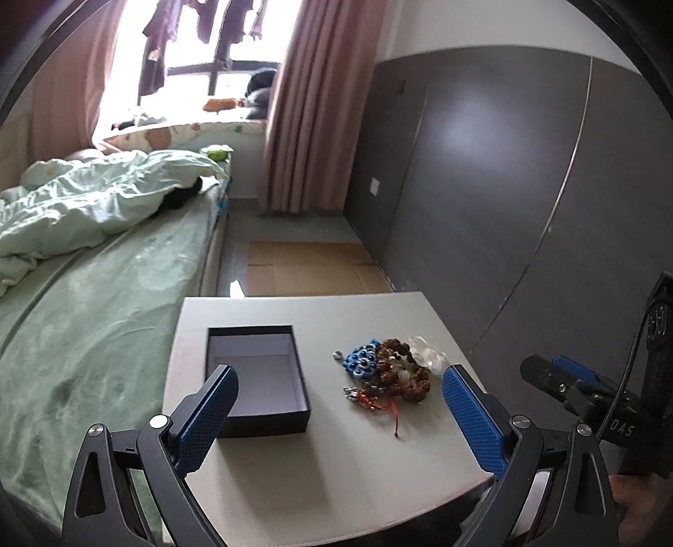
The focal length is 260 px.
**Question:** Along the viewing direction, how far away is the surface at (414, 212)? Answer in a sentence.
**Answer:** From where the picture was taken, the surface at (414, 212) is about 104.2 centimetres away.

**Question:** Could you estimate how much farther the surface at (410, 312) is from the camera than the surface at (226, 300)? Answer in a sentence.
**Answer:** Taking the surface at (226, 300) as the reference, the surface at (410, 312) is farther away by 5.9 centimetres.

**Question:** Using depth, how far is the surface at (311, 289) from the surface at (226, 300)? Answer in a sentence.
**Answer:** The direct distance between the surface at (311, 289) and the surface at (226, 300) works out to 76.2 centimetres.

